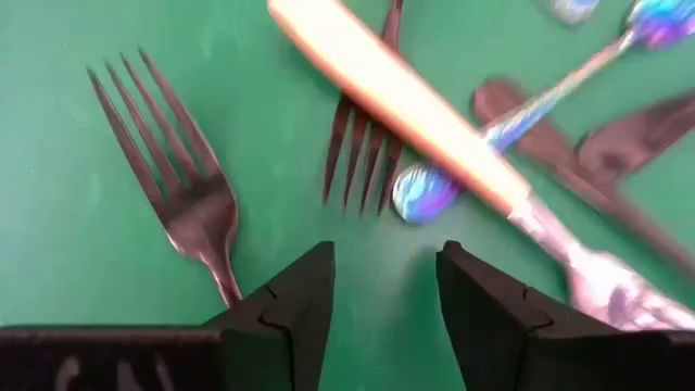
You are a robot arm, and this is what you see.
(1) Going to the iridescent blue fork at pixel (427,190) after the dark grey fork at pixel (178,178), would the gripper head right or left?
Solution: right
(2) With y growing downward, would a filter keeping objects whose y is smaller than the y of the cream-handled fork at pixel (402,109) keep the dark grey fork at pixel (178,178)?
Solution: no
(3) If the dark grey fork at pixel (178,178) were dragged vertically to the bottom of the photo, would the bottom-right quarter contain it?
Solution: no
